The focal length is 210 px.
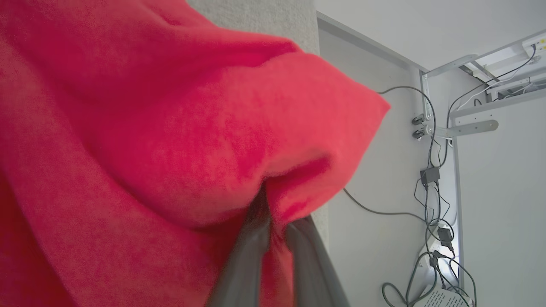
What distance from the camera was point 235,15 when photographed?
19.8 cm

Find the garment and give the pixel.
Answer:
(149, 149)

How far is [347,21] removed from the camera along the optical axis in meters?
0.671

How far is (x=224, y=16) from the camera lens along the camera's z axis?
19.1 cm
